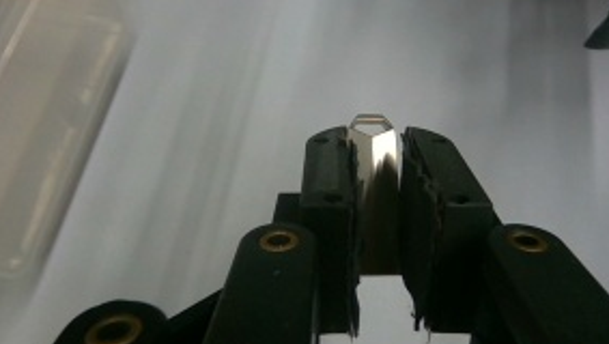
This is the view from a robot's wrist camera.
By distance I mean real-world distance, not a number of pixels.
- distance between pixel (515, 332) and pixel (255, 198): 15 centimetres
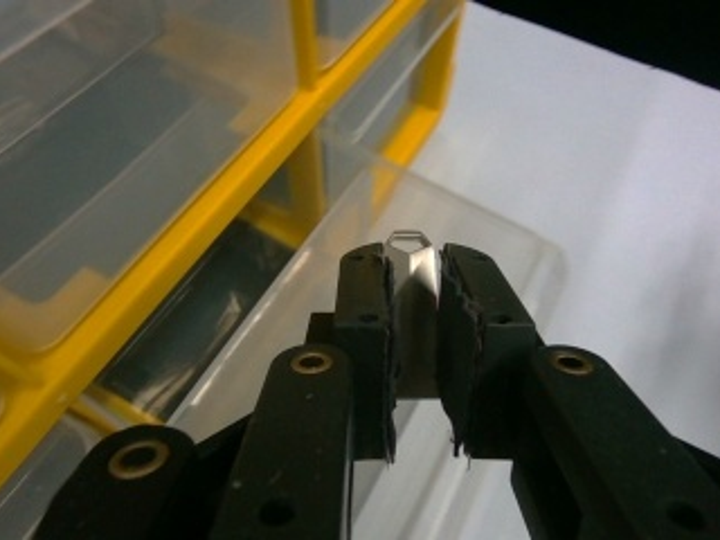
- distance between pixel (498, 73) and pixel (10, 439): 36 centimetres
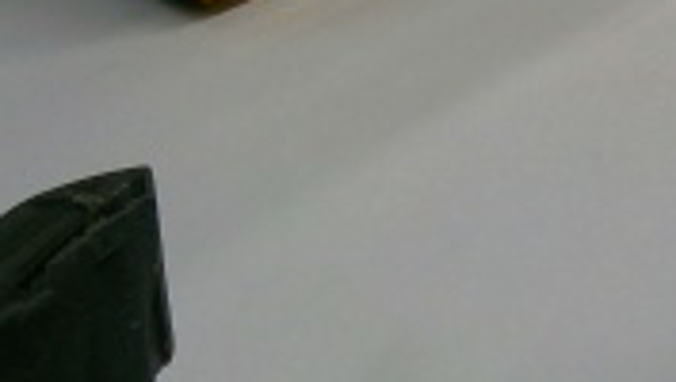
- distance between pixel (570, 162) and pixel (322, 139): 8 centimetres
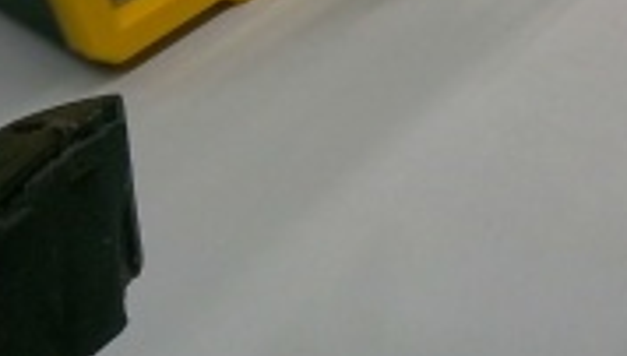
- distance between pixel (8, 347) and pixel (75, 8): 27 centimetres
